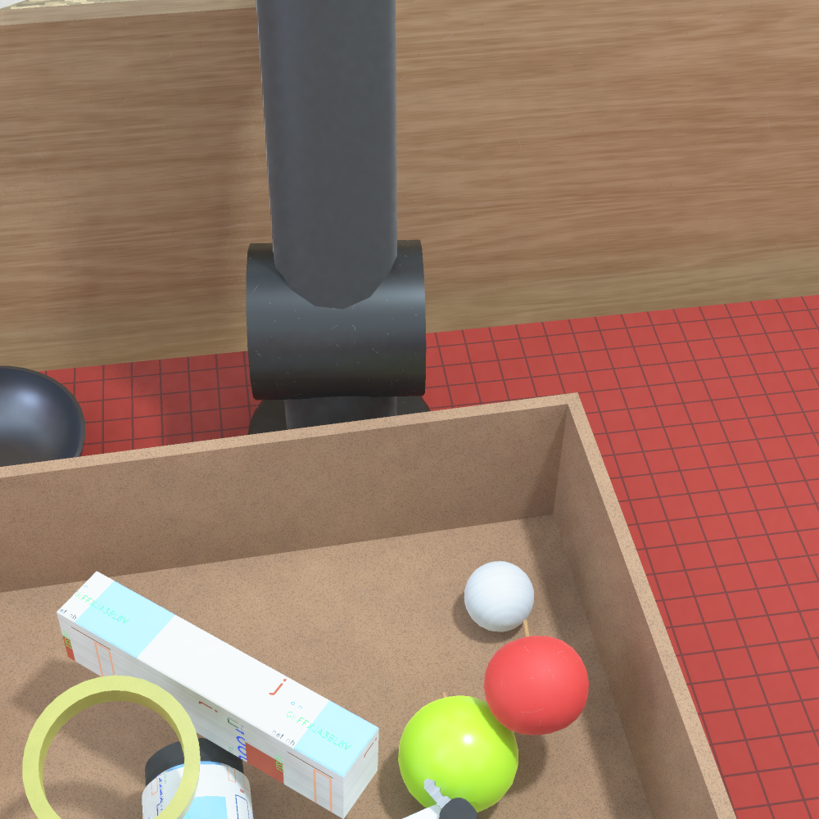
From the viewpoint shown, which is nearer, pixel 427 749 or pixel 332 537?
pixel 427 749

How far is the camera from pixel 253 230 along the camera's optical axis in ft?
3.517

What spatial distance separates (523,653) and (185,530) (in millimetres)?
269

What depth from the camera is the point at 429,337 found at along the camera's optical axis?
112.5 centimetres

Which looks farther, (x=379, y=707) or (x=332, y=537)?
(x=332, y=537)

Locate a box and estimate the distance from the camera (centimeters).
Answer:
(224,693), 76.8 centimeters

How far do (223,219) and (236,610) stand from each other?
0.312 meters

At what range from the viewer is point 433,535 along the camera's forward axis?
980 mm

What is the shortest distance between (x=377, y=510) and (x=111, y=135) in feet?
1.094

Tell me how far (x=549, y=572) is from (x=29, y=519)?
35.5 centimetres

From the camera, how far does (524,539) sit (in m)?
0.978

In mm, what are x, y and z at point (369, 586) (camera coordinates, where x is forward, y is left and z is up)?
(949, 28, -123)

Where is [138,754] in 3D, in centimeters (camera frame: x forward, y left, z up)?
(85.9, 17.0, -21.7)

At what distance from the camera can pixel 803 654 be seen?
917 mm

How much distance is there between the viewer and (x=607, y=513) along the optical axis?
0.846 metres

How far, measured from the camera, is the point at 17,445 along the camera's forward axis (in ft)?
3.394

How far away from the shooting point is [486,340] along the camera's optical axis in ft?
3.685

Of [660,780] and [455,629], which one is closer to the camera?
[660,780]
